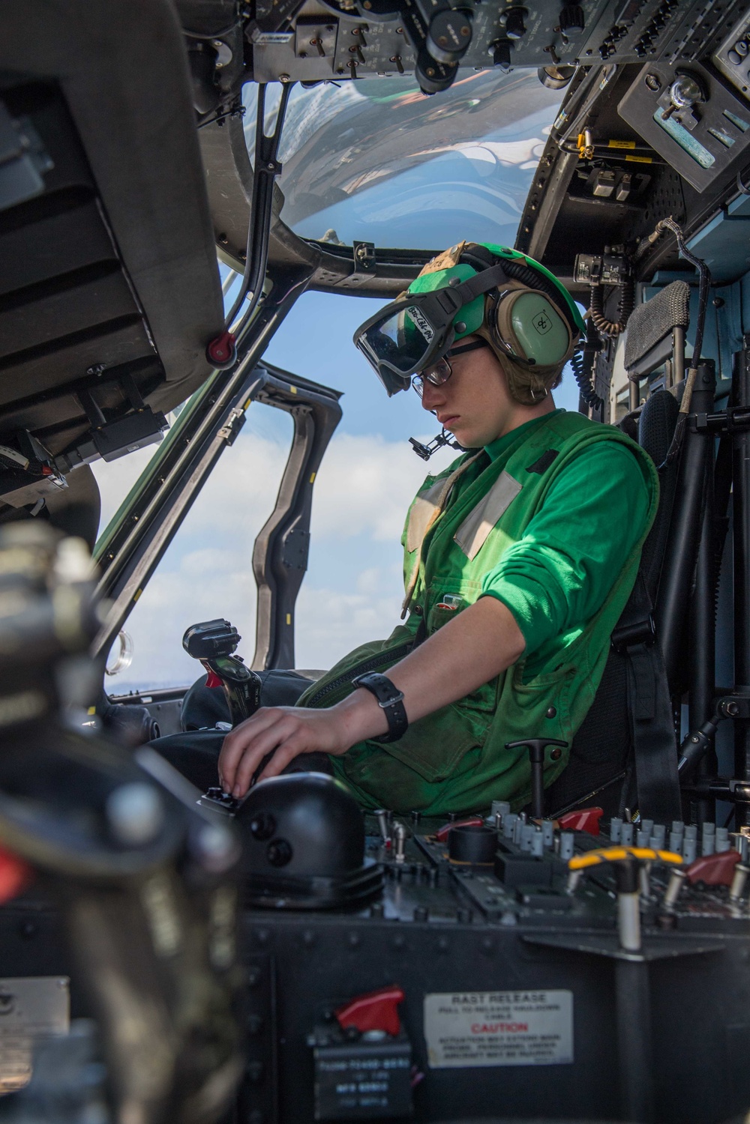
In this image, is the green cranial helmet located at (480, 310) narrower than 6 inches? no
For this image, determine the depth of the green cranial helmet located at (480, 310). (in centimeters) The green cranial helmet located at (480, 310) sits about 147.9 centimeters away.
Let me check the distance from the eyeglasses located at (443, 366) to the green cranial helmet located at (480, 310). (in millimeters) Somewhere around 86 millimeters.
